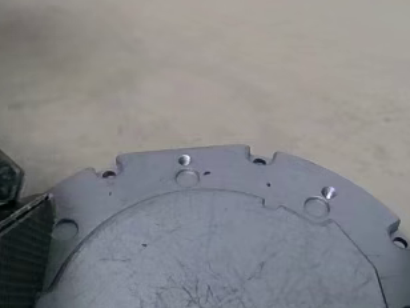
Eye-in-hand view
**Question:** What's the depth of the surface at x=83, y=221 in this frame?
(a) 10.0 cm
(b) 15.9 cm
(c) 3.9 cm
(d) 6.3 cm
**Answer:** a

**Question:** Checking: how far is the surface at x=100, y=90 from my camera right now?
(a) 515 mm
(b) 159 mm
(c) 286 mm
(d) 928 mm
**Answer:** b

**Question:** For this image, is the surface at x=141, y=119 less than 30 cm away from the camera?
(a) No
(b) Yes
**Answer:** b

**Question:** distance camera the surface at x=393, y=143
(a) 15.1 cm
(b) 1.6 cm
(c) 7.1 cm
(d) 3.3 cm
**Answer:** a

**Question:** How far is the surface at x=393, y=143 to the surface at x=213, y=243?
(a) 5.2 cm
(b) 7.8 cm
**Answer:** b

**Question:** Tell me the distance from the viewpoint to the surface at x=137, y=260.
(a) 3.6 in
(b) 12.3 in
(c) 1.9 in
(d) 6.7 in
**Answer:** a

